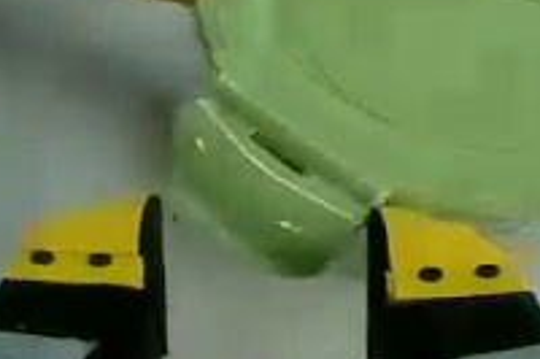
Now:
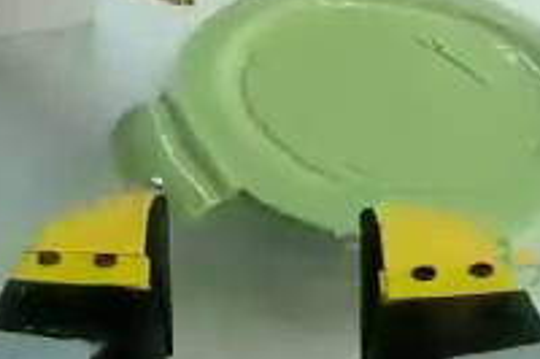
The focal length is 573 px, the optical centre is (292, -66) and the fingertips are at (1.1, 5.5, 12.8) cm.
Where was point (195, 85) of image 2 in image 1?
[221, 11]
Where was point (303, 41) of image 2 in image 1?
out of view
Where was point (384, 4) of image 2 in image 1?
out of view
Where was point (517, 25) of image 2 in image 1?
out of view
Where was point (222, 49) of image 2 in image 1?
out of view
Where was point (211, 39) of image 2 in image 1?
out of view
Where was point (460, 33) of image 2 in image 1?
out of view
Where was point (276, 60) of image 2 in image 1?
out of view
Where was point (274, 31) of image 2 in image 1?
out of view
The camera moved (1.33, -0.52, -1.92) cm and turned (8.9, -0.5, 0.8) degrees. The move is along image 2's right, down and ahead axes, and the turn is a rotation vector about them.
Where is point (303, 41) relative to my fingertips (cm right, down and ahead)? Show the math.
Match in image 1: out of view, so can't triangulate
Estimated depth ≈ 22.4 cm
Right of the camera = (x - centre x) · depth / focal length = (303 - 292) · 22.4 / 573 = 0.4 cm
Down from the camera = (y - centre y) · depth / focal length = (41 - (-66)) · 22.4 / 573 = 4.2 cm
From the fingertips = (right, down, depth) - fingertips = (0.4, 4.2, 22.4) - (1.1, 5.5, 12.8) = (-0.7, -1.3, 9.6) cm
If I closed now, would that point be between the fingertips? no
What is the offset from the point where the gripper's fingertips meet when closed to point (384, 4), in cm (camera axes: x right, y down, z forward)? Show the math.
Match in image 1: out of view, so can't triangulate
Estimated depth ≈ 25.5 cm
Right of the camera = (x - centre x) · depth / focal length = (384 - 292) · 25.5 / 573 = 4.1 cm
Down from the camera = (y - centre y) · depth / focal length = (4 - (-66)) · 25.5 / 573 = 3.1 cm
From the fingertips = (right, down, depth) - fingertips = (4.1, 3.1, 25.5) - (1.1, 5.5, 12.8) = (3.0, -2.4, 12.7) cm
If I closed now, would that point be between the fingertips? no
